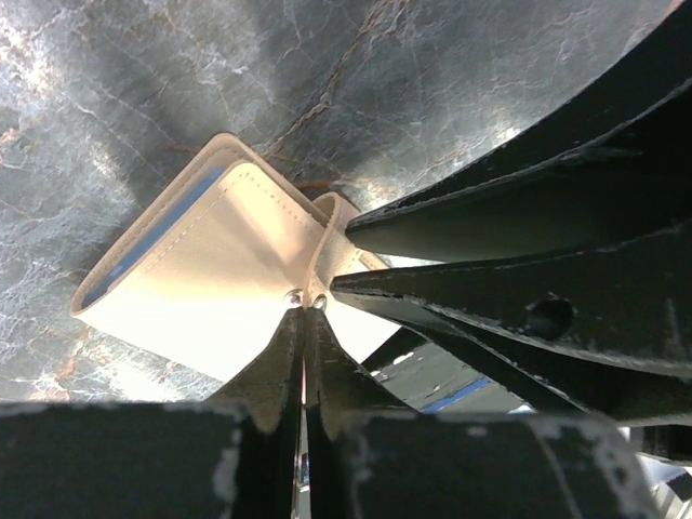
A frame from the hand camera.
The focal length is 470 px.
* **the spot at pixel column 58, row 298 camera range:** 15.0 cm.
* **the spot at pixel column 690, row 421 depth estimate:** 8.1 cm.
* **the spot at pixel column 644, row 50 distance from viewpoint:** 8.9 cm.
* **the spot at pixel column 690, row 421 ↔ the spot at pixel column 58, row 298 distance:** 16.8 cm.
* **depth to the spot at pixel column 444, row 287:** 10.9 cm.
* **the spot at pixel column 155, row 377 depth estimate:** 18.8 cm.
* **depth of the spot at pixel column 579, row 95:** 10.1 cm.
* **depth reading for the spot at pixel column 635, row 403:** 9.4 cm.
